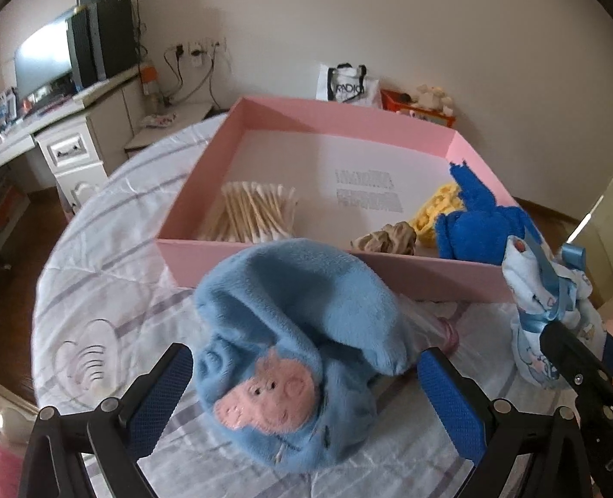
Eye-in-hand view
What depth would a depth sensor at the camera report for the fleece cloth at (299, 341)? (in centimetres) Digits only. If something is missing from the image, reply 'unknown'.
12.3
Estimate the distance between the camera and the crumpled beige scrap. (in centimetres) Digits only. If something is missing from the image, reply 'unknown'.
18.6
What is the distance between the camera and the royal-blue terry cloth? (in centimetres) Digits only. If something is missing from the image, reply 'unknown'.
15.8
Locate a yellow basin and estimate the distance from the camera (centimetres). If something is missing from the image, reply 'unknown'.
unknown
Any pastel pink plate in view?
No.
